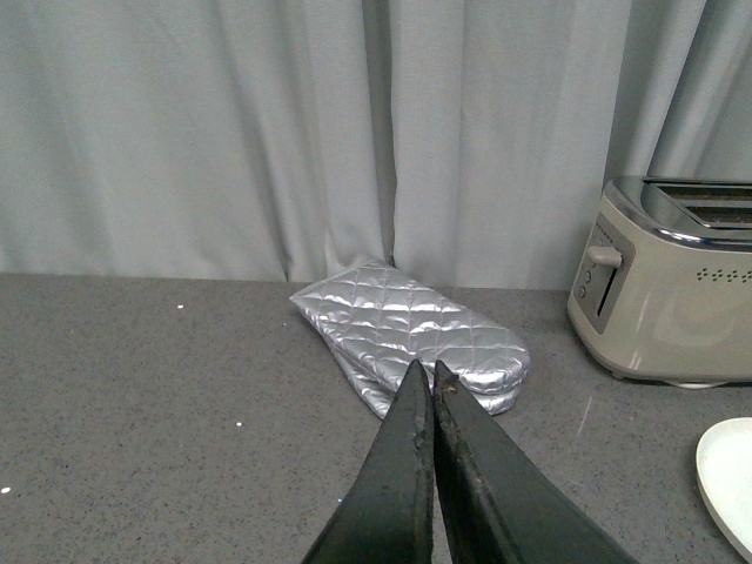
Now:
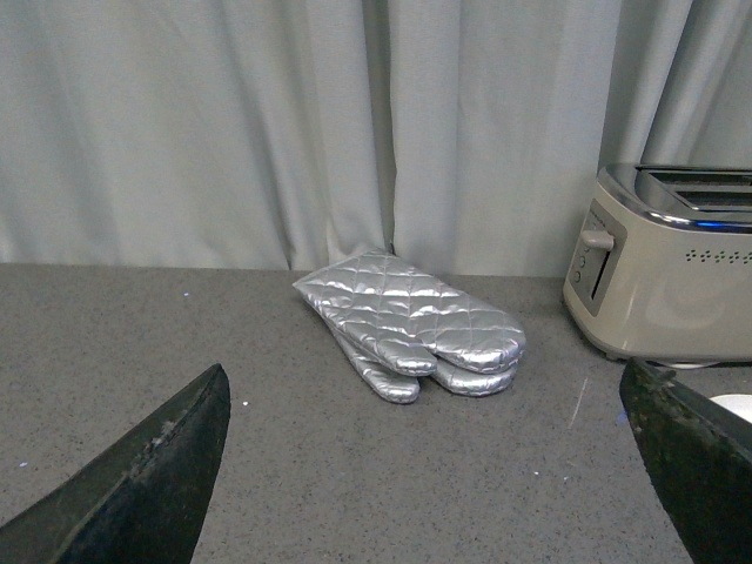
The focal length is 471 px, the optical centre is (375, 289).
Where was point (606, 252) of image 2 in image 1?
[614, 268]
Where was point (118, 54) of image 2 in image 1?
[110, 61]
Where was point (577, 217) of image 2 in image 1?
[582, 231]
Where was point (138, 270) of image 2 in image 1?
[131, 281]
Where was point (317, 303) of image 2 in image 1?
[315, 318]
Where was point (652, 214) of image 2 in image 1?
[661, 231]
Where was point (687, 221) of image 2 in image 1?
[698, 239]
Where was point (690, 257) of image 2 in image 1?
[701, 276]
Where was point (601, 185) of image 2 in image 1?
[607, 198]
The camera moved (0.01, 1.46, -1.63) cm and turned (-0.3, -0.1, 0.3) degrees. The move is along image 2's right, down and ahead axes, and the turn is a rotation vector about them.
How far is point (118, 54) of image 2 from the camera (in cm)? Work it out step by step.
Match in image 1: (110, 61)
Lens distortion: small
With the camera's turn undone = (110, 61) rotated by (0.3, 0.1, -0.3) degrees = (109, 60)
Disparity in x = 109 − 118 = -9 px, too small to triangulate
Depth ≈ 53.6 cm
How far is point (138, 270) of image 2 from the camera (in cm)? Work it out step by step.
Match in image 1: (131, 281)
Lens distortion: small
With the camera's turn undone = (131, 281) rotated by (0.3, 0.1, -0.3) degrees = (132, 280)
Disparity in y = 280 − 270 = 10 px
Pixels from centre = 280 − 289 = -9 px
Depth = (focal length × move down − pixels from centre × move ahead) / disparity = (471 × 1.46 − (-9) × (-1.63)) / 10 = (687.66 − 14.67) / 10 = 672.99 / 10 = 67.3 cm
